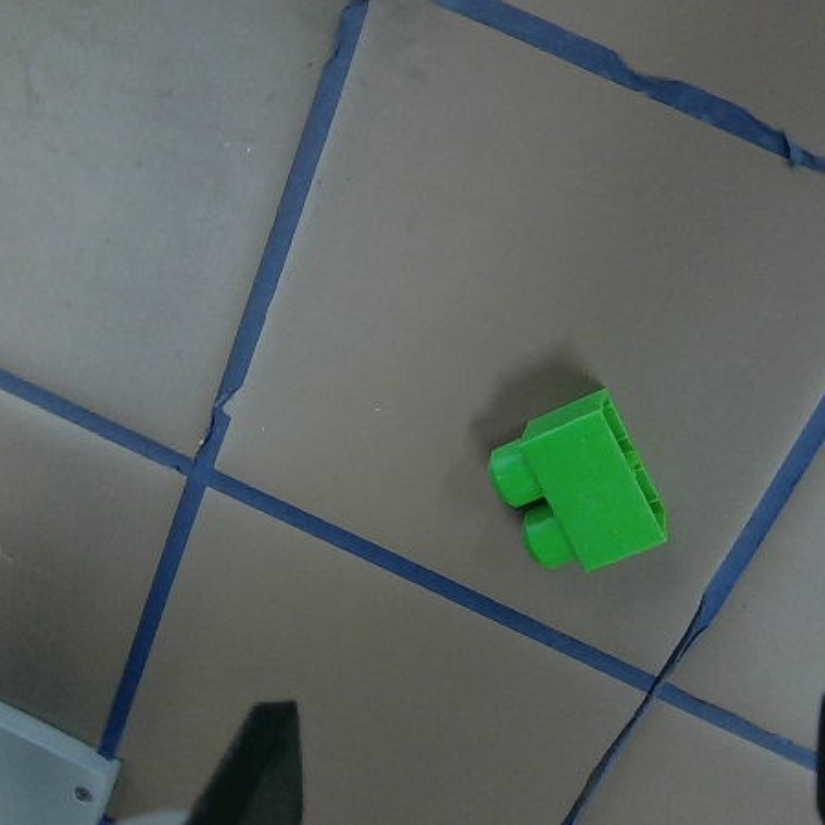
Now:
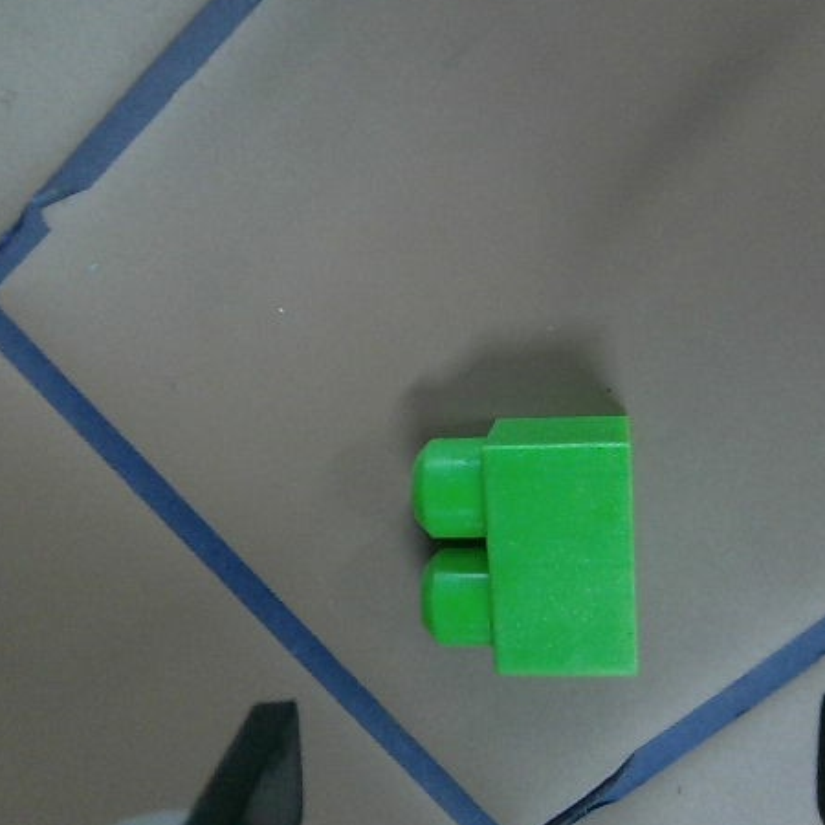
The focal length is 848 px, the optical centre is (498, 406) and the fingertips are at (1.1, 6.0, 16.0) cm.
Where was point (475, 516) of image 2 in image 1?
[533, 485]
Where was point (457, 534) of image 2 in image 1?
[528, 500]
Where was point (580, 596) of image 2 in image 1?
[610, 508]
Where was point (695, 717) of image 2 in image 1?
[732, 556]
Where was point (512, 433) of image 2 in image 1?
[535, 428]
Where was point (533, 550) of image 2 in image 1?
[573, 492]
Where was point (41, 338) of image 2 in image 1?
[251, 480]
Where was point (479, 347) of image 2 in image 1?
[500, 382]
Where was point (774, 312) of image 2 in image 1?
[666, 291]
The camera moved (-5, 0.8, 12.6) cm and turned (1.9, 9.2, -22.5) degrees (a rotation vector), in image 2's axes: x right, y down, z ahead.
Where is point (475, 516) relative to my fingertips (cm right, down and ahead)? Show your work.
In image 1: (533, 485)
Lens distortion: small
Without the rotation = (533, 485) rotated by (-1.9, -9.2, 22.5) degrees = (361, 494)
Shift in x = 361 − 475 = -114 px
Pixels from centre = 361 − 498 = -137 px
Depth = (focal length × move right − pixels from centre × move ahead) / shift = (848 × (-5) − (-137) × 12.6) / (-114) = (-4240 − (-1726.2)) / (-114) = -2513.8 / (-114) = 22.1 cm
Right of the camera = (x − centre x) × depth / focal length = (475 − 498) × 22.1 / 848 = -0.6 cm
Down from the camera = (y − centre y) × depth / focal length = (516 − 406) × 22.1 / 848 = 2.9 cm
From the fingertips = (right, down, depth) − fingertips = (-0.6, 2.9, 22.1) − (1.1, 6.0, 16.0) = (-1.7, -3.1, 6.1) cm
Between the fingers? no
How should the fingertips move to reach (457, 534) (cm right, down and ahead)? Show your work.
In image 1: (528, 500)
Lens distortion: small
Without the rotation = (528, 500) rotated by (-1.9, -9.2, 22.5) degrees = (350, 507)
Shift in x = 350 − 457 = -107 px
Pixels from centre = 350 − 498 = -148 px
Depth = (focal length × move right − pixels from centre × move ahead) / shift = (848 × (-5) − (-148) × 12.6) / (-107) = (-4240 − (-1864.8)) / (-107) = -2375.2 / (-107) = 22.2 cm
Right of the camera = (x − centre x) × depth / focal length = (457 − 498) × 22.2 / 848 = -1.1 cm
Down from the camera = (y − centre y) × depth / focal length = (534 − 406) × 22.2 / 848 = 3.4 cm
From the fingertips = (right, down, depth) − fingertips = (-1.1, 3.4, 22.2) − (1.1, 6.0, 16.0) = (-2.2, -2.6, 6.2) cm
Between the fingers? no
